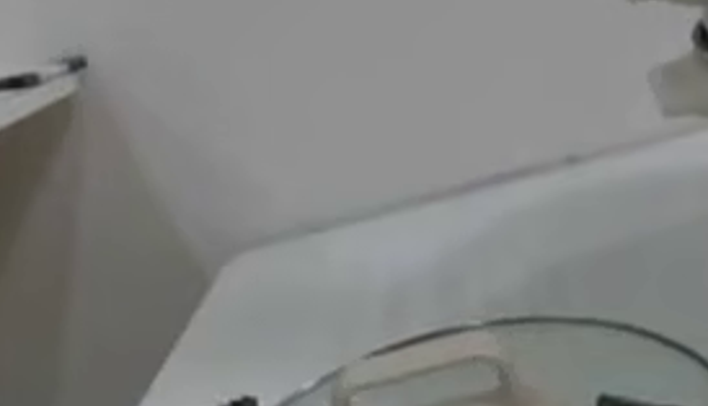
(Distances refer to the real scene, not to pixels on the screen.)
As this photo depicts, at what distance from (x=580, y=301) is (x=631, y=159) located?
0.812 ft

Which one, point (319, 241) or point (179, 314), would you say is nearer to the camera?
point (319, 241)

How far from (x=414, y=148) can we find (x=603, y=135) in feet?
0.565

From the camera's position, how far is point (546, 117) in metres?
0.764

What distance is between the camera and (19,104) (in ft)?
2.261

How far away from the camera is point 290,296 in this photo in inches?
26.94

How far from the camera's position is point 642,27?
727 millimetres

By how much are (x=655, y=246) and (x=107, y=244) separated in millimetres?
539

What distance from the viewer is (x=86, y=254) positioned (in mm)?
869

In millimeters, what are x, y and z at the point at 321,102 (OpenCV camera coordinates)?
(-29, -92, 785)

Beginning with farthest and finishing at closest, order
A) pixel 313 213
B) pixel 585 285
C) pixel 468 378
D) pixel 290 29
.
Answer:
pixel 313 213 → pixel 290 29 → pixel 585 285 → pixel 468 378

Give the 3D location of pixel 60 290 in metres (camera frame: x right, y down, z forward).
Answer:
(-0.302, 0.091, 0.886)

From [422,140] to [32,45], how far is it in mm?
374

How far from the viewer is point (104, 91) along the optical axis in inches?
31.80

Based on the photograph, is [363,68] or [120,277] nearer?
[363,68]

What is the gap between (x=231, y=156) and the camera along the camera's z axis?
0.814m

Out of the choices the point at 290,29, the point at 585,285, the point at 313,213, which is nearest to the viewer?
the point at 585,285

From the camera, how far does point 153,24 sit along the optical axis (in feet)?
2.561

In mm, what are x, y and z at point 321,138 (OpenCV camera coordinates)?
(-29, -60, 797)

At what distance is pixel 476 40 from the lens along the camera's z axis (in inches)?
29.45

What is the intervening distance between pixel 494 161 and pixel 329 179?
0.157 m

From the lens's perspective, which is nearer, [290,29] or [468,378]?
[468,378]

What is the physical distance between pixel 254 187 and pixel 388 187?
0.130 metres
